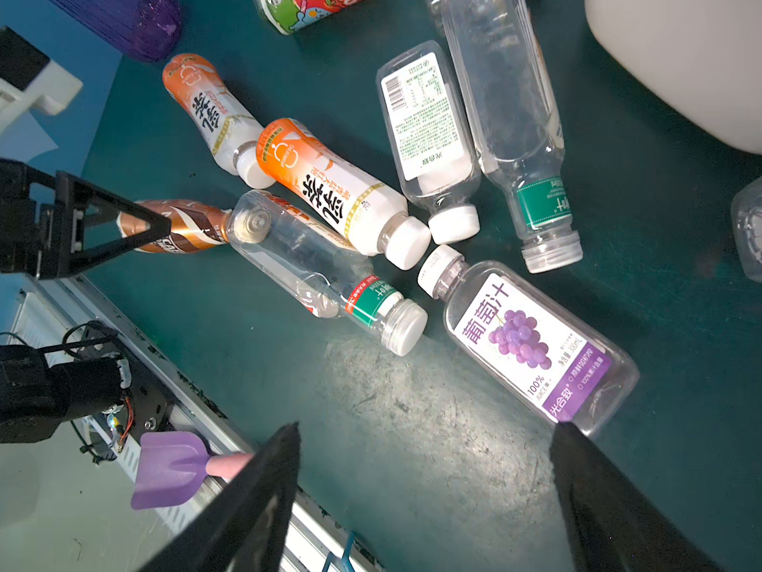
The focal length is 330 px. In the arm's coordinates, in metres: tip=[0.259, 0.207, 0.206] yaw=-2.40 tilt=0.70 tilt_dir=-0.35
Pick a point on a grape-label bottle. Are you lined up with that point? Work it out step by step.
Grape-label bottle: pixel (534, 348)
Where the gripper would land if lowered vertically: (494, 357)
Offset right in the picture ≈ 0.027 m
Offset up in the picture ≈ 0.007 m
Picture right, in the arm's axes = (cos(yaw), sin(yaw)) = (cos(-2.40), sin(-2.40)) = (-0.737, -0.675)
Picture up, in the arm's axes = (-sin(yaw), cos(yaw)) = (0.675, -0.737)
Move = offset right · picture right + offset up · picture up = 0.027 · (-0.737, -0.675) + 0.007 · (0.675, -0.737) = (-0.015, -0.023) m
Target = tip + move = (0.259, 0.207) + (-0.015, -0.023) = (0.244, 0.184) m
Length of the move = √((-0.015)² + (-0.023)²) = 0.027 m
Lined up (within 0.02 m)? 0.027 ≥ 0.02, so no
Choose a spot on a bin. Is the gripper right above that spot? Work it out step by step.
Bin: pixel (740, 64)
Where the gripper would land if lowered vertically: (494, 357)
Offset right in the picture ≈ 0.138 m
Offset up in the picture ≈ 0.151 m
Picture right, in the arm's axes = (cos(yaw), sin(yaw)) = (cos(-2.40), sin(-2.40)) = (-0.737, -0.675)
Picture up, in the arm's axes = (-sin(yaw), cos(yaw)) = (0.675, -0.737)
Move = offset right · picture right + offset up · picture up = 0.138 · (-0.737, -0.675) + 0.151 · (0.675, -0.737) = (0.000, -0.204) m
Target = tip + move = (0.259, 0.207) + (0.000, -0.204) = (0.259, 0.003) m
Length of the move = √(0.000² + (-0.204)²) = 0.204 m
Lined up (within 0.02 m)? 0.204 ≥ 0.02, so no
